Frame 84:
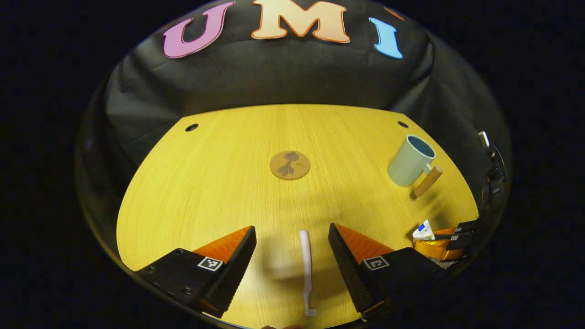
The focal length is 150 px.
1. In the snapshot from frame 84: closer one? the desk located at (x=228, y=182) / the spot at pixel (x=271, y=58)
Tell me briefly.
The desk located at (x=228, y=182), I think.
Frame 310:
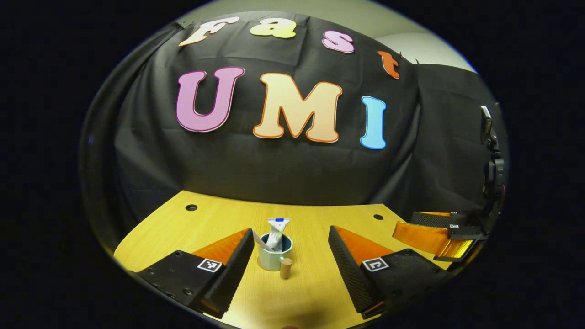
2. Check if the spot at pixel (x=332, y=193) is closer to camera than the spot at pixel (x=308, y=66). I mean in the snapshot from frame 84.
Yes
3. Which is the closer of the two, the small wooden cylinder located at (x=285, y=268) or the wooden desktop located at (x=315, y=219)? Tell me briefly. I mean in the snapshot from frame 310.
Looks like the small wooden cylinder.
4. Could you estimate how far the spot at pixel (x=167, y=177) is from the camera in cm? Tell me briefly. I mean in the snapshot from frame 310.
Maybe 51.2 cm.
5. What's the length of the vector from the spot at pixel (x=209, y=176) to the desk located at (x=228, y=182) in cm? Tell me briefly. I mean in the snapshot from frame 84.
Somewhere around 5.2 cm.
